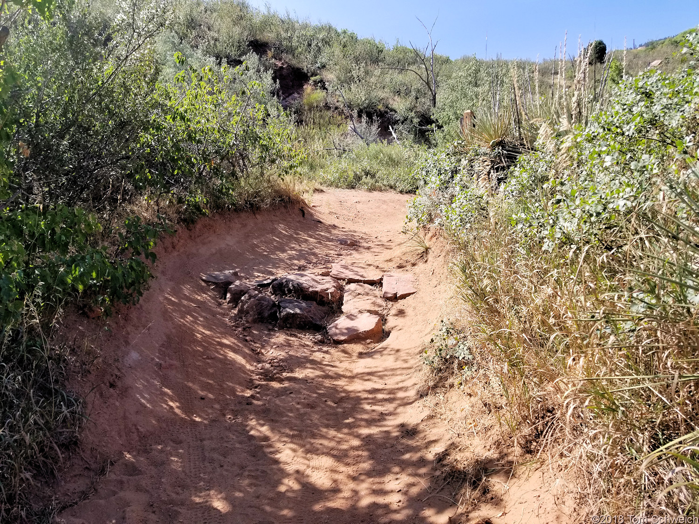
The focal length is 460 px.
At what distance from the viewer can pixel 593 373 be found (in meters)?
2.40

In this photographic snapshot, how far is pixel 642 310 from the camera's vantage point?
2.15m

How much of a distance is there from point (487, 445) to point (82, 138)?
4.87 meters

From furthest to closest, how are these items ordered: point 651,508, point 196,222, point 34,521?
1. point 196,222
2. point 34,521
3. point 651,508

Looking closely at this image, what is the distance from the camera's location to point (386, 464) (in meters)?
3.38

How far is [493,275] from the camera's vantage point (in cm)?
397

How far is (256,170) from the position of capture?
28.3ft

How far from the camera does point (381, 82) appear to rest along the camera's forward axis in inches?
859

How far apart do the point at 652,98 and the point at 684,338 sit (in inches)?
74.8

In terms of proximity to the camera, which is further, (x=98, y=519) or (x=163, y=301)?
(x=163, y=301)

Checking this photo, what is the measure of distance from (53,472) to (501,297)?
11.0 ft

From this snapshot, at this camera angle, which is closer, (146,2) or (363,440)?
(363,440)

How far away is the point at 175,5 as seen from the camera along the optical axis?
18.5ft

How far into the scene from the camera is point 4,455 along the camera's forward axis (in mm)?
2555

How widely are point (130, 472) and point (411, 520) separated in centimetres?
198

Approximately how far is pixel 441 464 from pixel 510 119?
564 centimetres

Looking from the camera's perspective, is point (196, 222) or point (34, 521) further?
point (196, 222)

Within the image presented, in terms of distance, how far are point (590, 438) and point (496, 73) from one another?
12.2m

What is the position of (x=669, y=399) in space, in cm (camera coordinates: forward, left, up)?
(207, -145, -62)

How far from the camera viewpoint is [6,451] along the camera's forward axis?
2578mm

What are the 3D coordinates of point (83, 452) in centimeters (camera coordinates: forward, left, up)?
(315, 184, -131)

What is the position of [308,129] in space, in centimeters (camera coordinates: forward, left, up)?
(1641, 148, 475)

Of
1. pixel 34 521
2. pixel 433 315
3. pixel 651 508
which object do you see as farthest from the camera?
pixel 433 315
